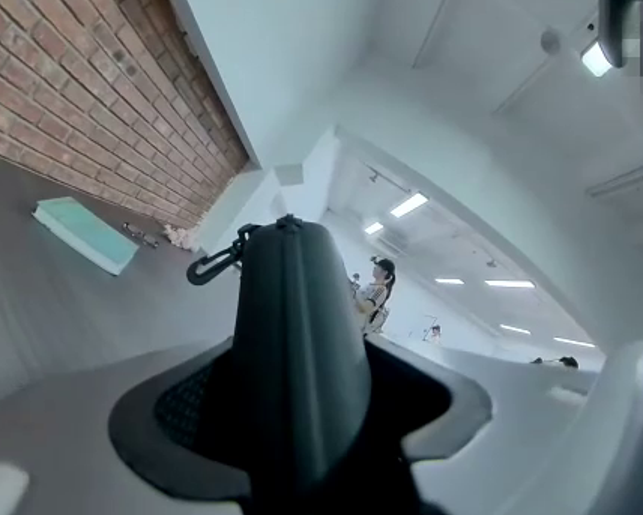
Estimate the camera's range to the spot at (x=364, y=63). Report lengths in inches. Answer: 67.7
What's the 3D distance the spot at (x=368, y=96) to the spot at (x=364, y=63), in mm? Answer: 454
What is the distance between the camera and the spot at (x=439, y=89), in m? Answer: 1.741
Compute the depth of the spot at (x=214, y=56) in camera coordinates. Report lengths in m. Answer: 0.550
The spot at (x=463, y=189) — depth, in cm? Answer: 170.3
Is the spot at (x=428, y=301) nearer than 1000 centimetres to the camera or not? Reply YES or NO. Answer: YES
